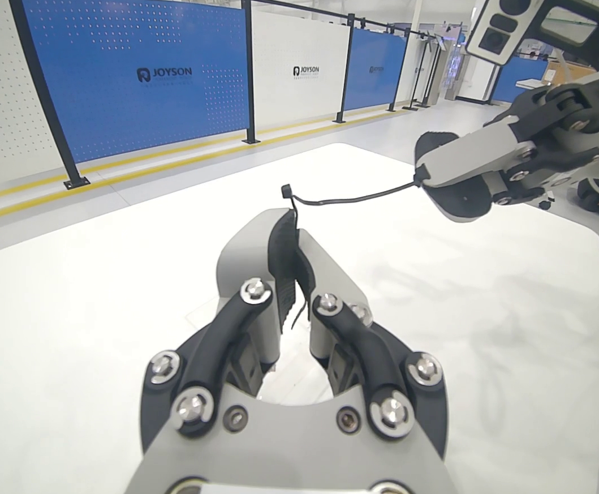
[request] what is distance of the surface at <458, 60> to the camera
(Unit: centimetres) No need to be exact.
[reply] 401 centimetres
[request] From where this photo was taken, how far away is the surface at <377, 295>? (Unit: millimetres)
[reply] 316 millimetres
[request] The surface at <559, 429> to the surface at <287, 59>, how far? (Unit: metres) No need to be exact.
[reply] 2.79 metres
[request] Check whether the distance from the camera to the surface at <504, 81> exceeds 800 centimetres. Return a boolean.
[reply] false
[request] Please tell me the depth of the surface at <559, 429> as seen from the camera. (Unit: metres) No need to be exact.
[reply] 0.21 metres
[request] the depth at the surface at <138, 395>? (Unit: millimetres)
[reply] 211 millimetres
